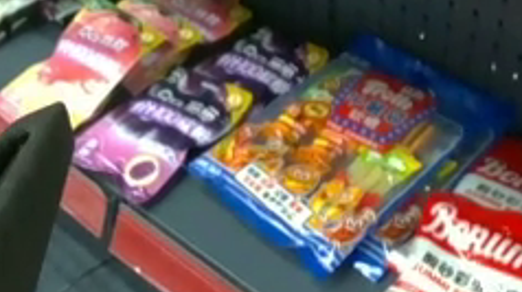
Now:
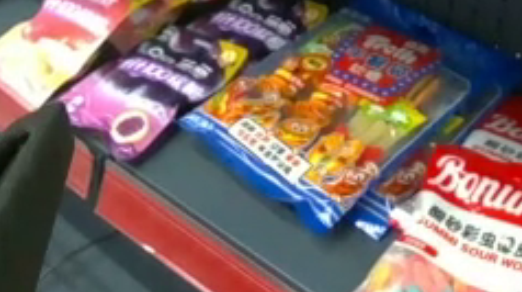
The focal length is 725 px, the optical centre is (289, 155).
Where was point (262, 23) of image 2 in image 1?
[266, 65]
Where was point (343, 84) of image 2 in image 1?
[343, 131]
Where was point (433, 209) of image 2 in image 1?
[427, 256]
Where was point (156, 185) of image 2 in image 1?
[167, 227]
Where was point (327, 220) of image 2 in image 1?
[329, 265]
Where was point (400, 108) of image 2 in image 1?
[396, 155]
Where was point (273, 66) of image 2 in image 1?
[276, 112]
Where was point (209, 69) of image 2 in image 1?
[216, 112]
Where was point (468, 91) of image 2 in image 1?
[461, 136]
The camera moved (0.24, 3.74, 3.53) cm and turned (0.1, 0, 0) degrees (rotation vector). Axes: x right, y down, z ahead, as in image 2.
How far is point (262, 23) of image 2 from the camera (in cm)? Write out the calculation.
Match in image 1: (266, 65)
Lens distortion: small
Corrected for the turn = (266, 65) rotated by (-0.1, 0, 0) degrees = (266, 66)
Shift in y = 66 - 23 = 43 px
Pixels from centre = 66 - 155 = -89 px
Depth = (focal length * move down - pixels from centre * move ahead) / shift = (725 * 3.74 - (-89) * 3.53) / 43 = (2711.5 - (-314.17)) / 43 = 3025.67 / 43 = 70.4 cm
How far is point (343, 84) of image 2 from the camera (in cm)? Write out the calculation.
Match in image 1: (343, 131)
Lens distortion: small
Corrected for the turn = (343, 131) rotated by (-0.1, 0, 0) degrees = (343, 132)
Shift in y = 132 - 84 = 48 px
Pixels from centre = 132 - 155 = -23 px
Depth = (focal length * move down - pixels from centre * move ahead) / shift = (725 * 3.74 - (-23) * 3.53) / 48 = (2711.5 - (-81.19)) / 48 = 2792.69 / 48 = 58.2 cm
